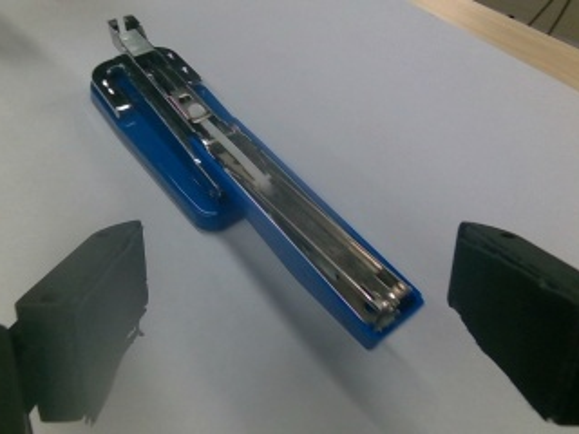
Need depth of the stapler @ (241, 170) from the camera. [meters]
About 0.161 m.
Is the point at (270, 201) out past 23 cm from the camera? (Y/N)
N.
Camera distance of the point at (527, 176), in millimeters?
About 221 mm.
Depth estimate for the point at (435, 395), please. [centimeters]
About 14.7 cm.
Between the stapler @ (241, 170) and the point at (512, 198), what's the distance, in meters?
About 0.144 m.
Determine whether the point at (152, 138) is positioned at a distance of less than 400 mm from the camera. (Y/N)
Y.
